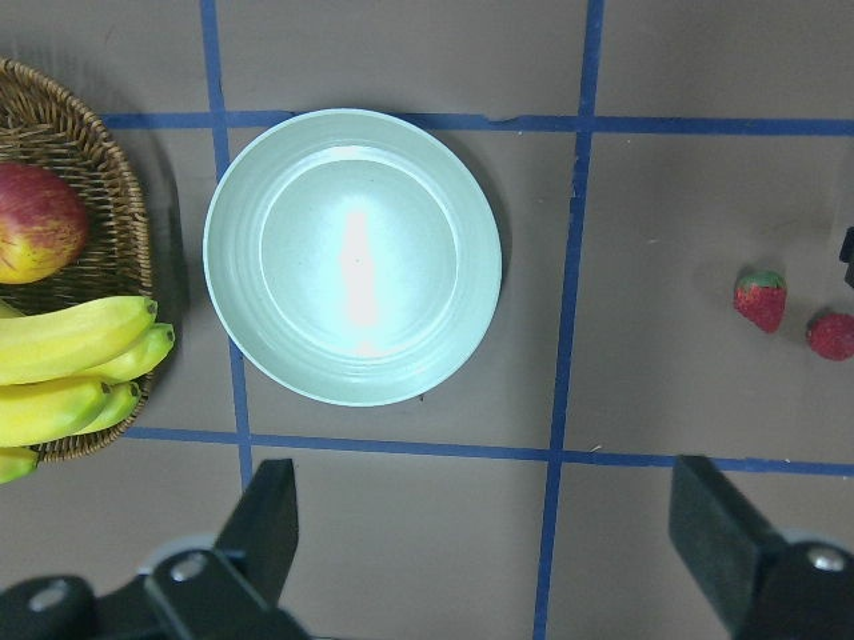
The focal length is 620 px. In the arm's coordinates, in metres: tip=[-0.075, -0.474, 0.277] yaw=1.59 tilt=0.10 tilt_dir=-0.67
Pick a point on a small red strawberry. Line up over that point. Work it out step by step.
Small red strawberry: pixel (761, 292)
Spot straight below the gripper: (489, 266)
Offset right in the picture ≈ 0.171 m
Offset up in the picture ≈ -0.016 m
Picture right, in the arm's axes = (cos(yaw), sin(yaw)) = (cos(1.59), sin(1.59)) = (-0.019, 1.000)
Picture up, in the arm's axes = (-sin(yaw), cos(yaw)) = (-1.000, -0.019)
Move = offset right × picture right + offset up × picture up = 0.171 × (-0.019, 1.000) + (-0.016) × (-1.000, -0.019) = (0.013, 0.171) m
Goal = tip + move = (-0.075, -0.474) + (0.013, 0.171) = (-0.062, -0.303) m
Length of the move = √(0.013² + 0.171²) = 0.171 m
Lined up already (within 0.02 m)? 0.171 ≥ 0.02, so no
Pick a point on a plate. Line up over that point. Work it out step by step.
Plate: pixel (354, 247)
Spot straight below the gripper: (489, 266)
Offset right in the picture ≈ -0.092 m
Offset up in the picture ≈ 0.011 m
Picture right, in the arm's axes = (cos(yaw), sin(yaw)) = (cos(1.59), sin(1.59)) = (-0.019, 1.000)
Picture up, in the arm's axes = (-sin(yaw), cos(yaw)) = (-1.000, -0.019)
Move = offset right × picture right + offset up × picture up = -0.092 × (-0.019, 1.000) + 0.011 × (-1.000, -0.019) = (-0.009, -0.092) m
Goal = tip + move = (-0.075, -0.474) + (-0.009, -0.092) = (-0.084, -0.566) m
Length of the move = √((-0.009)² + (-0.092)²) = 0.092 m
Lined up already (within 0.02 m)? 0.092 ≥ 0.02, so no
